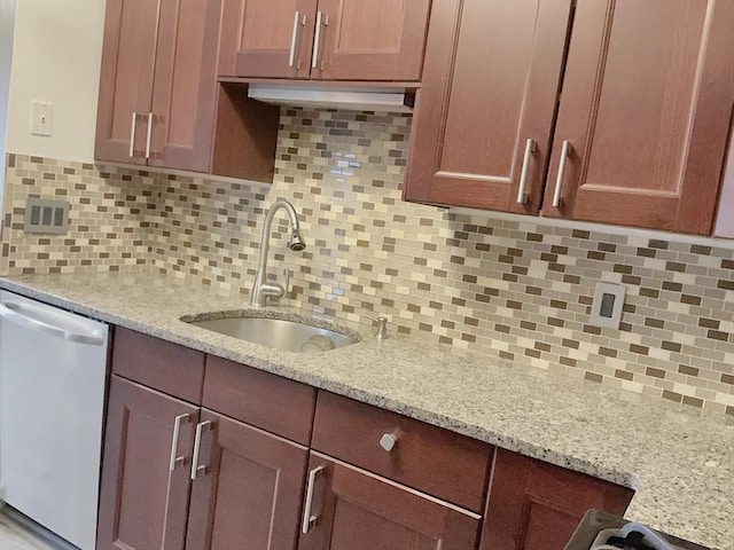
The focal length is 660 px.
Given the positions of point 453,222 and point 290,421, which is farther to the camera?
point 453,222

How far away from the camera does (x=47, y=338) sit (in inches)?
81.2

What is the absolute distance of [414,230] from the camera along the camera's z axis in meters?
2.03

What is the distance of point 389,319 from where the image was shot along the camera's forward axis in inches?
82.2

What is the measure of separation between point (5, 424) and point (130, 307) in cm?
69

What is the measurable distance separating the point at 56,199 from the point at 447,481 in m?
1.73

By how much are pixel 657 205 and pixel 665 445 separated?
487mm

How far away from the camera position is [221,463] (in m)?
1.72

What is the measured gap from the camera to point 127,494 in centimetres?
194

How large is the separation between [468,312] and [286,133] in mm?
900

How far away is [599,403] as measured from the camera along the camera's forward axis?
61.0 inches

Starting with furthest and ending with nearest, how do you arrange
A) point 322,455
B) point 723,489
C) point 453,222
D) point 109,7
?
point 109,7, point 453,222, point 322,455, point 723,489

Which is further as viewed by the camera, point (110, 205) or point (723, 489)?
point (110, 205)

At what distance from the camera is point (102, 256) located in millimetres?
2518

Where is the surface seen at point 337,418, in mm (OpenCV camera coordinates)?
(-67, 328, 1505)

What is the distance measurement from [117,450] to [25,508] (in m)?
0.52

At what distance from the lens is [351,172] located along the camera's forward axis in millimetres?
2146

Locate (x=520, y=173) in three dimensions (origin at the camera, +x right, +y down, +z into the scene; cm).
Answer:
(35, -23, 152)

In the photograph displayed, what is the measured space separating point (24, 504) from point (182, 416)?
859 millimetres

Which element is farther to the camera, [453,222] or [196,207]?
[196,207]

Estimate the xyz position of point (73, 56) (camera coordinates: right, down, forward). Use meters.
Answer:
(-1.02, -0.76, 2.29)

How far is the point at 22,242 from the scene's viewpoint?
7.41 feet

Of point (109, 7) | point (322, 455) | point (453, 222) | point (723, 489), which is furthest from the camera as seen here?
point (109, 7)
